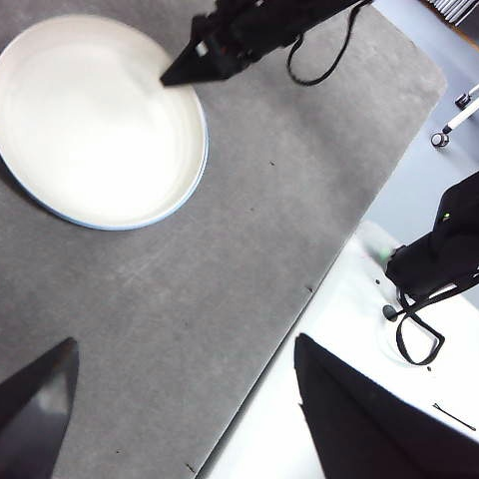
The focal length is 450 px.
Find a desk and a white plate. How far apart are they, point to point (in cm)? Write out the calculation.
Desk: at (162, 300), depth ~ 41.2 cm
White plate: at (92, 120), depth ~ 47.2 cm
Offset across the image ~ 19.5 cm
Depth offset = 47.2 - 41.2 = 6.0 cm
Straight-line distance = sqrt(offset across the image**2 + depth offset**2) = sqrt(19.5**2 + 6.0**2) = 20.4 cm
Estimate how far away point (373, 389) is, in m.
0.090
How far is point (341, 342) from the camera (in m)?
0.468
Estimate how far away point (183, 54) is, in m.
0.481
